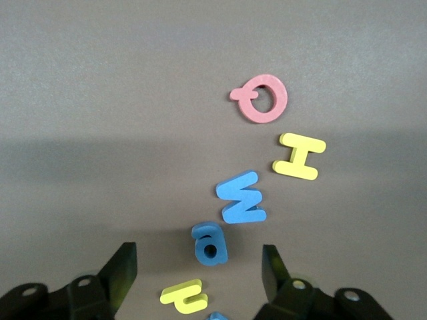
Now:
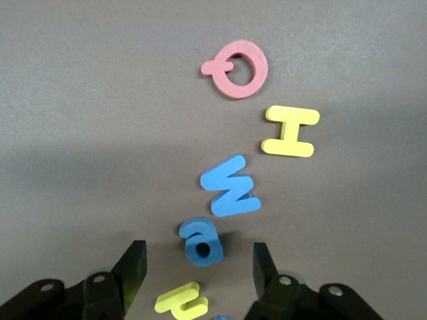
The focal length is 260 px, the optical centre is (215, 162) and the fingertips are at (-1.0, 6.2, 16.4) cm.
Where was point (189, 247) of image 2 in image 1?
[198, 247]
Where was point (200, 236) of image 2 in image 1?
[209, 238]
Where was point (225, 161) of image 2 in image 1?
[240, 175]
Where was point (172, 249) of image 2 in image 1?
[183, 246]
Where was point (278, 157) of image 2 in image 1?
[286, 176]
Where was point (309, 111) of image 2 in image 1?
[317, 140]
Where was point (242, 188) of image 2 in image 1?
[252, 200]
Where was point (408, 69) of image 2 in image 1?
[404, 115]
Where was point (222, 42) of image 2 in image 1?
[250, 73]
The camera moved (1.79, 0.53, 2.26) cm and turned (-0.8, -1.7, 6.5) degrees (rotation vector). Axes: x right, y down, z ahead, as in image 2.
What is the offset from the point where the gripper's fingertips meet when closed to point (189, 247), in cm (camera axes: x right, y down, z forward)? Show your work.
In image 1: (198, 247)
Lens distortion: small
With the camera's turn undone = (198, 247) rotated by (0.8, 1.7, -6.5) degrees = (215, 244)
Disparity in x = 215 - 189 = 26 px
Pixels from centre = 215 - 215 = 0 px
Depth = (focal length * move right - pixels from centre * move ahead) / disparity = (260 * 1.79 - 0 * 2.26) / 26 = (465.4 - 0) / 26 = 465.4 / 26 = 17.9 cm
Right of the camera = (x - centre x) * depth / focal length = (189 - 215) * 17.9 / 260 = -1.8 cm
Down from the camera = (y - centre y) * depth / focal length = (247 - 162) * 17.9 / 260 = 5.9 cm
Offset = (right, down, depth) - fingertips = (-1.8, 5.9, 17.9) - (-1.0, 6.2, 16.4) = (-0.8, -0.3, 1.5) cm
Is that point where the fingertips would close? no
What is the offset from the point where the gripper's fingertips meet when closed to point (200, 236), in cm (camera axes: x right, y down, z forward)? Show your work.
In image 1: (209, 238)
Lens distortion: small
With the camera's turn undone = (209, 238) rotated by (0.8, 1.7, -6.5) degrees = (225, 234)
Disparity in x = 225 - 200 = 25 px
Pixels from centre = 225 - 215 = 10 px
Depth = (focal length * move right - pixels from centre * move ahead) / disparity = (260 * 1.79 - 10 * 2.26) / 25 = (465.4 - 22.6) / 25 = 442.8 / 25 = 17.7 cm
Right of the camera = (x - centre x) * depth / focal length = (200 - 215) * 17.7 / 260 = -1.0 cm
Down from the camera = (y - centre y) * depth / focal length = (236 - 162) * 17.7 / 260 = 5.0 cm
Offset = (right, down, depth) - fingertips = (-1.0, 5.0, 17.7) - (-1.0, 6.2, 16.4) = (0.0, -1.2, 1.3) cm
Is that point where the fingertips would close? maybe
